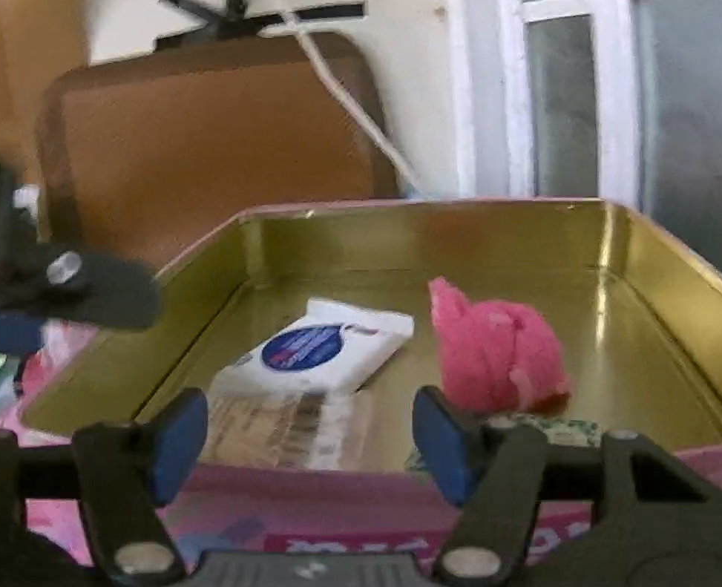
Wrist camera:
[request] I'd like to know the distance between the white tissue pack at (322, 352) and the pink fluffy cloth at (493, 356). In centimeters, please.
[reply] 10.2
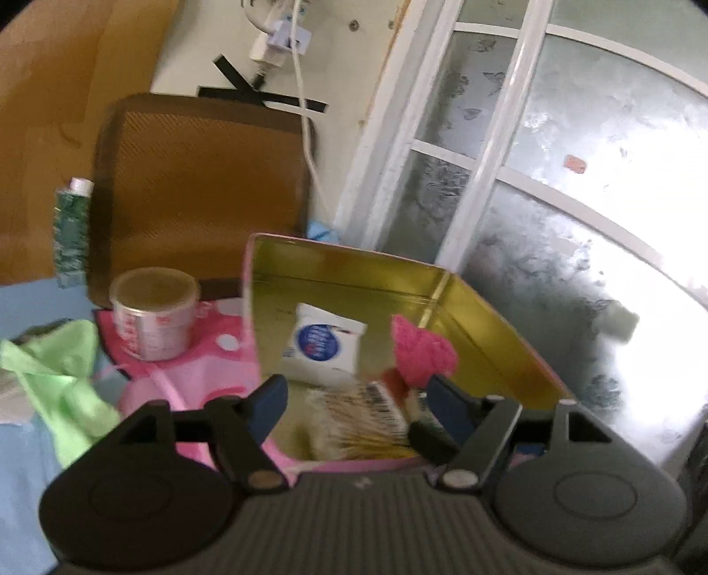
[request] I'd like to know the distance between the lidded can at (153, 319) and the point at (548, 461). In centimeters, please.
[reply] 26.9
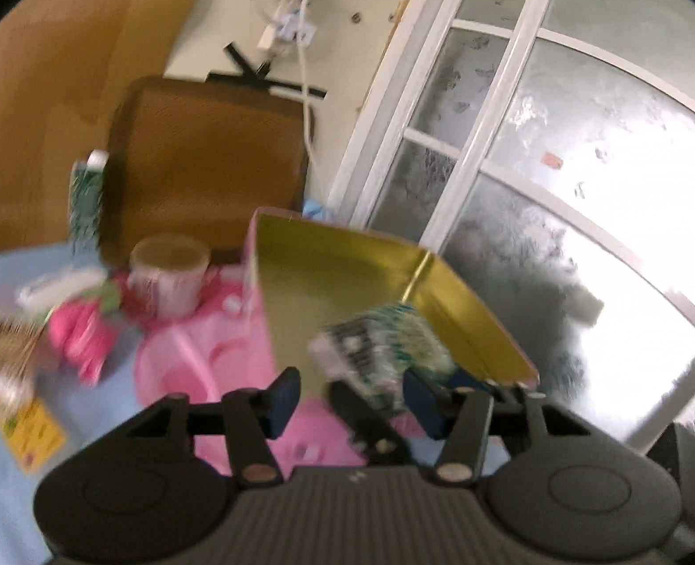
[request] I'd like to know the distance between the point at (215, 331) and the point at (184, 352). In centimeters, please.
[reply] 4.3
